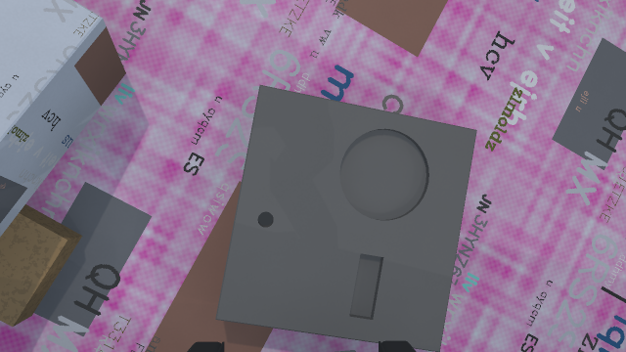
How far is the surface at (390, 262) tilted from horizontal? 0 deg
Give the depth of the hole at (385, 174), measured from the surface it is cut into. 0.3 centimetres
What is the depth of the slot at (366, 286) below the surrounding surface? 0.4 centimetres
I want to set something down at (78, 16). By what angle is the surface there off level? 12 deg
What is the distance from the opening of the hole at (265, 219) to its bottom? 0.8 centimetres
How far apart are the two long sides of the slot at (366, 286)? 0.9 centimetres
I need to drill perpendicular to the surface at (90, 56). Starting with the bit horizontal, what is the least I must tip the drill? 0 deg
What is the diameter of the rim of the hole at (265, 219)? 0.6 centimetres
